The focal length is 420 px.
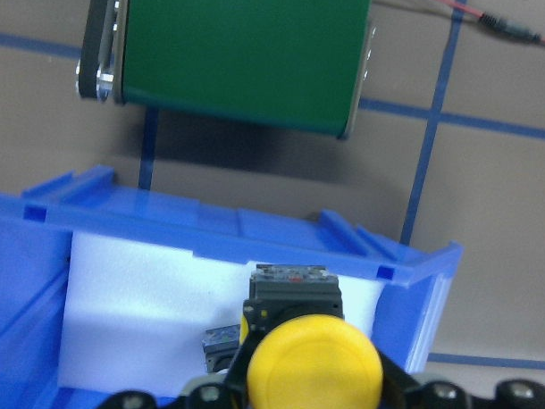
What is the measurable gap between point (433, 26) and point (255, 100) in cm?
18.4

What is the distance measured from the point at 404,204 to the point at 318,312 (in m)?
0.26

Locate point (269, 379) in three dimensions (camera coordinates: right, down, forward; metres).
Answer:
(-0.001, 0.049, 0.117)

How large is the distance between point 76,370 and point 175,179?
178 mm

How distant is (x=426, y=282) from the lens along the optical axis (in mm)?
324

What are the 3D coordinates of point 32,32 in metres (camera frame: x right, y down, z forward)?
(-0.181, -0.130, 0.312)

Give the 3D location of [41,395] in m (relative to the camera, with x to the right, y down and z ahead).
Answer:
(-0.182, 0.150, 0.326)

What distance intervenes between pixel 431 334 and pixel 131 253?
24.7 centimetres

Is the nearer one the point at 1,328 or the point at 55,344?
the point at 1,328

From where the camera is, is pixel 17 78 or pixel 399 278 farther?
pixel 17 78

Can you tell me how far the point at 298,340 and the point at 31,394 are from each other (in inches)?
11.14

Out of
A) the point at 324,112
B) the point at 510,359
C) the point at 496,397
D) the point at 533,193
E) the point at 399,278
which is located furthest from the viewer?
the point at 510,359

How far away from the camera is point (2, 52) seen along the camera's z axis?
12.31 inches

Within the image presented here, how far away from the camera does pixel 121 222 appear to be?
21.3 cm

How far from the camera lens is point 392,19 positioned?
0.34m

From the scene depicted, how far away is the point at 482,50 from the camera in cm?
35.8

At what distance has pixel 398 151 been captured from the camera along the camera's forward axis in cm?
36.9

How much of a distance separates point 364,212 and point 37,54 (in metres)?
0.30

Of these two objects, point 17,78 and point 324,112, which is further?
point 17,78

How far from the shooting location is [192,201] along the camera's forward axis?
1.139 ft

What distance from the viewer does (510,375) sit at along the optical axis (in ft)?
1.43

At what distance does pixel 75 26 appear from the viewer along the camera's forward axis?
0.32 meters

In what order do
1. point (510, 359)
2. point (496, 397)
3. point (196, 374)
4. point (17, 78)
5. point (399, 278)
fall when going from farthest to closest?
point (510, 359) > point (196, 374) > point (17, 78) > point (399, 278) > point (496, 397)
